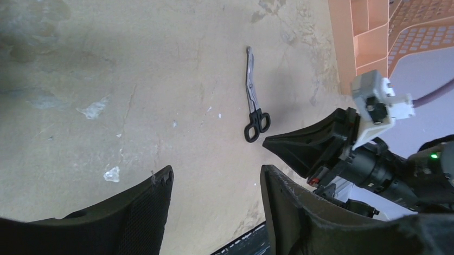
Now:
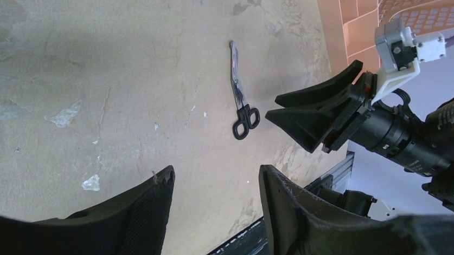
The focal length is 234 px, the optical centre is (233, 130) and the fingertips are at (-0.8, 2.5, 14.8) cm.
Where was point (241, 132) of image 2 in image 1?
[252, 135]
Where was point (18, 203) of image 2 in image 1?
[47, 188]
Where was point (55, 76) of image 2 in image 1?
[89, 70]
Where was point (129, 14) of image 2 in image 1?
[159, 17]
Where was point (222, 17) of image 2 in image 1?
[242, 23]
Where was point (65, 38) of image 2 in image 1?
[101, 36]
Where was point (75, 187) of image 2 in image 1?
[97, 176]
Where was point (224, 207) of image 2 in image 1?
[231, 207]
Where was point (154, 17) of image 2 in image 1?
[181, 20]
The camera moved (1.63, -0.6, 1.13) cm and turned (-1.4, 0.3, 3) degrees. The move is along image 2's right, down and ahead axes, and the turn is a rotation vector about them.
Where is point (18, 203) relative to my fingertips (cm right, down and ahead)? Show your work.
In image 1: (47, 188)
Lens distortion: small
Without the rotation = (47, 188) rotated by (1.4, -0.3, -3) degrees = (49, 192)
Disparity in x = 49 - 18 = 31 px
Pixels from centre = 49 - 233 = -184 px
Depth = (focal length · move right - pixels from centre · move ahead) / disparity = (234 · 1.63 - (-184) · 1.13) / 31 = (381.42 - (-207.92)) / 31 = 589.34 / 31 = 19.0 cm
Right of the camera ≈ -17.7 cm
Down from the camera ≈ 6.0 cm
From the fingertips = (right, down, depth) - fingertips = (-17.7, 6.0, 19.0) - (-0.8, 2.5, 14.8) = (-16.9, 3.5, 4.2) cm
Is that point where the fingertips would close? no
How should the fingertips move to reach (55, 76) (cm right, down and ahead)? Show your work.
In image 1: (89, 70)
Lens distortion: small
Without the rotation = (89, 70) rotated by (1.4, -0.3, -3) degrees = (83, 71)
Disparity in x = 83 - 55 = 28 px
Pixels from centre = 83 - 233 = -150 px
Depth = (focal length · move right - pixels from centre · move ahead) / disparity = (234 · 1.63 - (-150) · 1.13) / 28 = (381.42 - (-169.5)) / 28 = 550.92 / 28 = 19.7 cm
Right of the camera ≈ -15.3 cm
Down from the camera ≈ -4.6 cm
From the fingertips = (right, down, depth) - fingertips = (-15.3, -4.6, 19.7) - (-0.8, 2.5, 14.8) = (-14.5, -7.1, 4.9) cm
Is that point where the fingertips would close? no
